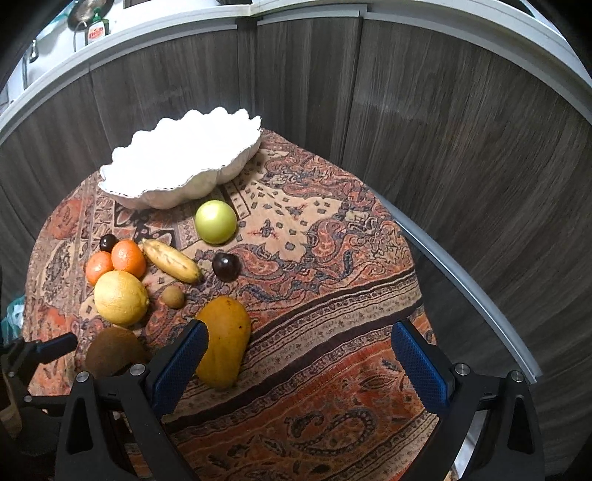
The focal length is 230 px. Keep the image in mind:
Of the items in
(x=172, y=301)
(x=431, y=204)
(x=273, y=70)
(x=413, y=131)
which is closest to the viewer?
(x=172, y=301)

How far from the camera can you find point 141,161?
0.328m

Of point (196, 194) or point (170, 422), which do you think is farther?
point (196, 194)

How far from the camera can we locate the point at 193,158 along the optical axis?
35.8 cm

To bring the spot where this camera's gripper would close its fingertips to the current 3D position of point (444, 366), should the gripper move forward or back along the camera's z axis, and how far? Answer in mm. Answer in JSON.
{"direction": "back", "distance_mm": 64}

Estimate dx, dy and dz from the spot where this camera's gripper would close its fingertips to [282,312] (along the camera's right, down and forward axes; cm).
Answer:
(-1.7, 1.7, 7.3)

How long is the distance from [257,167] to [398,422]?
371mm

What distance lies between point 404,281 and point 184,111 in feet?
2.119

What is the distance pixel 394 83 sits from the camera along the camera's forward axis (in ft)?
0.791

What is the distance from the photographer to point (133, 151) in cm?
31.5

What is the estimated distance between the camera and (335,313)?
0.668 ft

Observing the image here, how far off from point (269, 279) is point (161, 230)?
0.167 metres

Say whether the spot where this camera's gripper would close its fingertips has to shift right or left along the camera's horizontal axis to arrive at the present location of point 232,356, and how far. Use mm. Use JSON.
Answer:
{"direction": "left", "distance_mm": 51}

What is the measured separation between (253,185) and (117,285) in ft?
0.703

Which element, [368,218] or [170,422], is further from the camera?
[368,218]

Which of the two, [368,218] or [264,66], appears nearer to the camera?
[368,218]

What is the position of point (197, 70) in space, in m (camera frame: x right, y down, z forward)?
(-0.268, -0.478, 0.404)

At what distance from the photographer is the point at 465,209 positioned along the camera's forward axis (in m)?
0.256

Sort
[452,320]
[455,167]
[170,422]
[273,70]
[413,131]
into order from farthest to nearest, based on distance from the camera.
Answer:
[273,70] → [452,320] → [413,131] → [455,167] → [170,422]

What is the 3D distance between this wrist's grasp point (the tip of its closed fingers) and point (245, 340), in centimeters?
6.5

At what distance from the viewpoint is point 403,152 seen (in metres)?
0.301

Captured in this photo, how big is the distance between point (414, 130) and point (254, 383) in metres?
0.361

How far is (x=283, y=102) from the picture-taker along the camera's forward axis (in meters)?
0.463

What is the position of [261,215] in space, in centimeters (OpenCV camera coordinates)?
(-4.6, -4.6, 27.0)

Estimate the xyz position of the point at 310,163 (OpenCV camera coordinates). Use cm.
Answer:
(1.7, -14.6, 35.0)

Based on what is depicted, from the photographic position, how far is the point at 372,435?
4.87 inches

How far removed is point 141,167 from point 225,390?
15.61 inches
